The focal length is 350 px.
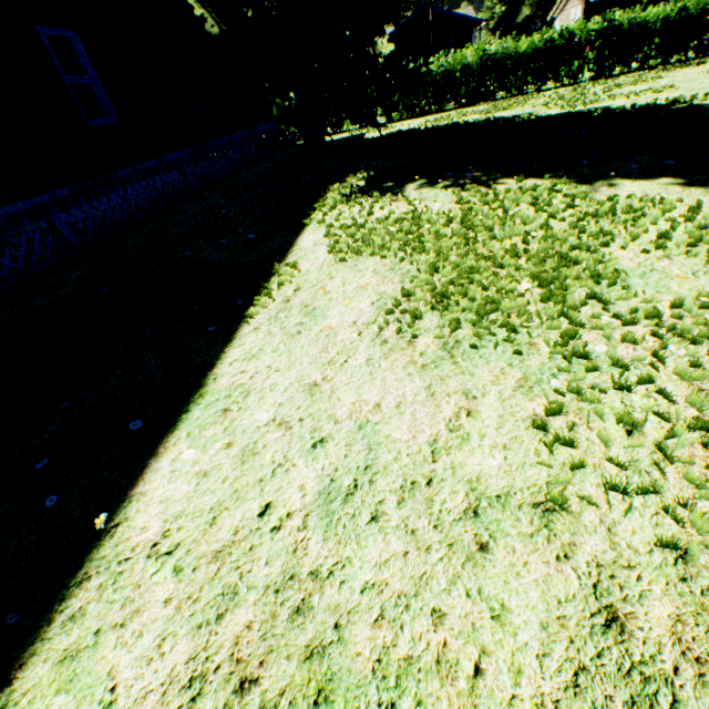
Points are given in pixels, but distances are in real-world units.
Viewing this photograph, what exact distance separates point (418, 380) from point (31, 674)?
86.1 inches

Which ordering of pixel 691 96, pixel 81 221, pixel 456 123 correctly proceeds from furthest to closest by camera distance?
pixel 456 123
pixel 691 96
pixel 81 221

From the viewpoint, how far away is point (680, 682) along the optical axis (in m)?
1.05

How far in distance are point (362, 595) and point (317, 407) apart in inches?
43.8

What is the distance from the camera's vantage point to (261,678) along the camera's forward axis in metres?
1.24

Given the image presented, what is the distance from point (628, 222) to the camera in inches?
142

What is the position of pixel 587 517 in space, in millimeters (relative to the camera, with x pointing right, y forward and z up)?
(958, 1457, -672)

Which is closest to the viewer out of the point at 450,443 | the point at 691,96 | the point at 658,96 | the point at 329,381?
the point at 450,443

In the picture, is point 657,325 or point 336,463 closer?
point 336,463

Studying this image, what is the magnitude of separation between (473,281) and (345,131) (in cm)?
1922

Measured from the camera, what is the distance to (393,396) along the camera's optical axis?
2.23 meters

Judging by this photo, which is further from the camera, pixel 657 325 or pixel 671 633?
pixel 657 325

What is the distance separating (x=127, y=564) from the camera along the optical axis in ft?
5.45

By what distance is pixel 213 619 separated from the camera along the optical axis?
141cm

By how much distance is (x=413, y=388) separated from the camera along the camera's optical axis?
2.25 metres

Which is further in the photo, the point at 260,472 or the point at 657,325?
the point at 657,325

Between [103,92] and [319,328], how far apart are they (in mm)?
9113

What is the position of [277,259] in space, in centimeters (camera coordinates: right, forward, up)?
(-101, 464, 124)

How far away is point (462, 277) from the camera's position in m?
3.27

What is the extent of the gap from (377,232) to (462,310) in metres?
2.20

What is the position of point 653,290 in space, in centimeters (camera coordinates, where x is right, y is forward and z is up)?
(220, 261, 47)

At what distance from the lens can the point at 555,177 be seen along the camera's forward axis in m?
5.29

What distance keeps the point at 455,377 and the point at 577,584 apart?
121 centimetres
